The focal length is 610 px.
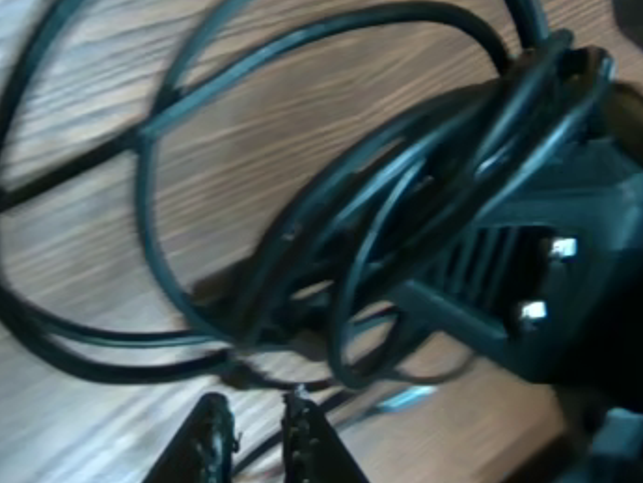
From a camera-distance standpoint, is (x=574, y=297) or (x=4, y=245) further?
(x=4, y=245)

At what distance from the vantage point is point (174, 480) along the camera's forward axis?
0.066m

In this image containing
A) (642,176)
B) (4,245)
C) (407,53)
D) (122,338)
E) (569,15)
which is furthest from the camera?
(569,15)

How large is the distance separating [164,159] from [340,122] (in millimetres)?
101

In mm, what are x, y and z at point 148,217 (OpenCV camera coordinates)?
(-85, -12, 289)

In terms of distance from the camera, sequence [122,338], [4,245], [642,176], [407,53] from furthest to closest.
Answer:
[407,53]
[122,338]
[4,245]
[642,176]

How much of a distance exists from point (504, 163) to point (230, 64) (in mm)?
203

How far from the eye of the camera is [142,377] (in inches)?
11.75

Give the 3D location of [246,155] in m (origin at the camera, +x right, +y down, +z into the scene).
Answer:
(-0.039, -0.044, 0.310)

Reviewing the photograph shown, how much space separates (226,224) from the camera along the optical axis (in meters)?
0.310

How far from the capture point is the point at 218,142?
0.991 ft

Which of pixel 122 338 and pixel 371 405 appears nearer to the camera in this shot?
pixel 122 338

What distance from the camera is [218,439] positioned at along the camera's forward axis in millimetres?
77

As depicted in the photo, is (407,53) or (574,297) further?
(407,53)

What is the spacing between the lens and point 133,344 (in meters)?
0.294

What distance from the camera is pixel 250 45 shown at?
303mm

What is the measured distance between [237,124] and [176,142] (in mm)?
34

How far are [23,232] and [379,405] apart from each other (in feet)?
0.748

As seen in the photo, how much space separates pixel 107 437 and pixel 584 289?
239mm

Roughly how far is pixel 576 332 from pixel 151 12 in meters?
0.229

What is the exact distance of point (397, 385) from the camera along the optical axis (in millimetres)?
380

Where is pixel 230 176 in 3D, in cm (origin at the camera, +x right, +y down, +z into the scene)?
(-4.7, -3.4, 30.8)

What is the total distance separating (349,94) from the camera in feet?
1.104
